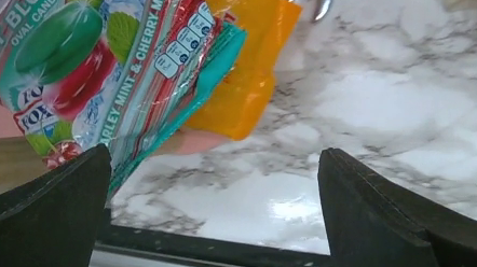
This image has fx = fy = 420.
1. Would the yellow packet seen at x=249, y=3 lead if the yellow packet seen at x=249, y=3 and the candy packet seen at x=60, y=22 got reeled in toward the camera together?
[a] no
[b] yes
a
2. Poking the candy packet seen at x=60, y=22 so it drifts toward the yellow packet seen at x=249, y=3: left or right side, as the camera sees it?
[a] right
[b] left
b
